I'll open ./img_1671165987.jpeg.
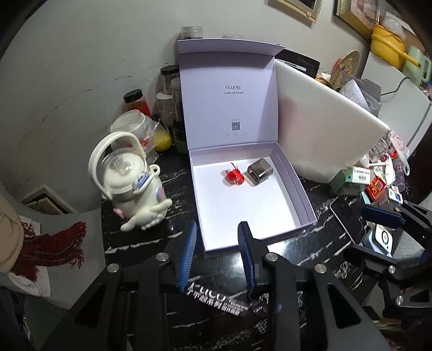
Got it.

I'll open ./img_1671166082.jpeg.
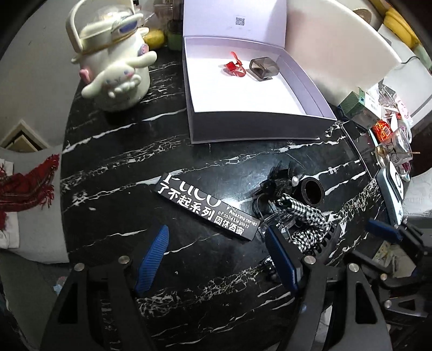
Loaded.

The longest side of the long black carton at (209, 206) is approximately 12 centimetres.
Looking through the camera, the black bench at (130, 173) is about 19 centimetres away.
